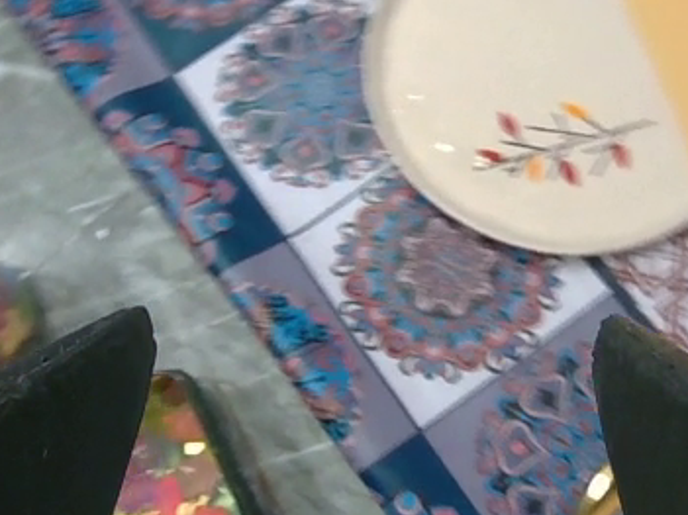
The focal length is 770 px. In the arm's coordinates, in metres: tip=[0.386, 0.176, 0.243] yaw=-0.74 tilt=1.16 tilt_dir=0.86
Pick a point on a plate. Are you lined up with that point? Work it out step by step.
Plate: pixel (569, 47)
Spot straight below the gripper: (418, 409)
Offset right in the image ≈ 0.081 m
Offset up in the image ≈ 0.186 m
Image right, in the arm's axes = (cos(yaw), sin(yaw)) = (cos(-0.74), sin(-0.74)) = (0.738, -0.674)
Image up, in the arm's axes = (-sin(yaw), cos(yaw)) = (0.674, 0.738)
Move = offset right × image right + offset up × image up = 0.081 × (0.738, -0.674) + 0.186 × (0.674, 0.738) = (0.185, 0.083) m
New position = tip + move = (0.386, 0.176) + (0.185, 0.083) = (0.571, 0.259) m
Distance to move = √(0.185² + 0.083²) = 0.203 m
Lined up (within 0.02 m)? 0.203 ≥ 0.02, so no
